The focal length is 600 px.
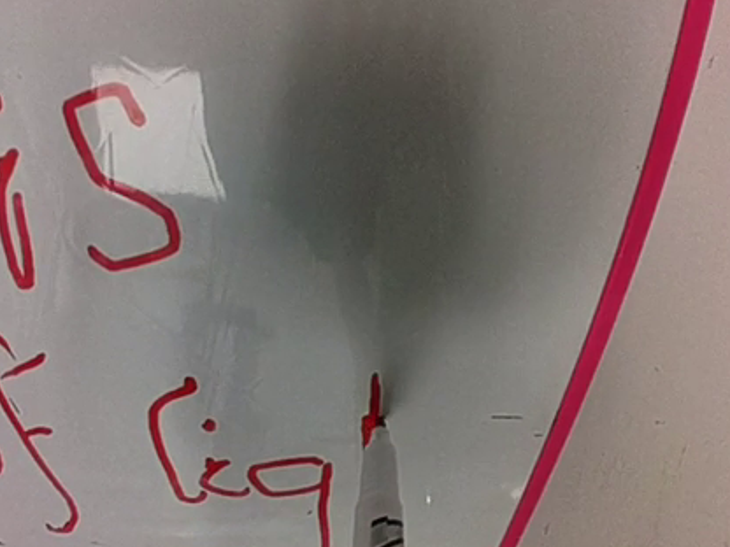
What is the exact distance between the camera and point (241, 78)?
0.343 feet

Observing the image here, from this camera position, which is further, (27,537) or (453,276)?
(27,537)

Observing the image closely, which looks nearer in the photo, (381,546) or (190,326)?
(381,546)

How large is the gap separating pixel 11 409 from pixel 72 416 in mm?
19

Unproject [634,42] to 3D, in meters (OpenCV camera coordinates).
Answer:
(0.053, -0.047, 0.107)

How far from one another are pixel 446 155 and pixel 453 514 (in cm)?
12.6

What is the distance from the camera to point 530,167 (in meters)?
0.121

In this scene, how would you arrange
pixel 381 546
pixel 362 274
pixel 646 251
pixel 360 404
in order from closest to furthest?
pixel 381 546 < pixel 362 274 < pixel 360 404 < pixel 646 251

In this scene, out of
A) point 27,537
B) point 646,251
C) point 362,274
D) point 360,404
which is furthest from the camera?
point 646,251

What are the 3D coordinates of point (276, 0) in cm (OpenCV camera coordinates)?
(-1.6, -4.8, 9.9)

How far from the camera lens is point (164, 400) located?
14.8 cm

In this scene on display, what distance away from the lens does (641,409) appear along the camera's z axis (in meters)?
0.246

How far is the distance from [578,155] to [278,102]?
62mm

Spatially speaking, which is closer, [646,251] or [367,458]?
[367,458]

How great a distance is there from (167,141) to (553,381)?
0.370ft

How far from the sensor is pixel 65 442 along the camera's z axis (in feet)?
0.504

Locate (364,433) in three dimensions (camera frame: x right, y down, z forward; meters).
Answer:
(0.000, 0.044, 0.161)

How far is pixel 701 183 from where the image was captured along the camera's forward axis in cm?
26.8

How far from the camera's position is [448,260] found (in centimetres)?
13.0

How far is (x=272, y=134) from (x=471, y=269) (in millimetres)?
53

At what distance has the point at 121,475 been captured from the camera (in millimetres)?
163

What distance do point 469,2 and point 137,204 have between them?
75 millimetres

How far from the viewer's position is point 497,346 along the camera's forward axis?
0.478ft
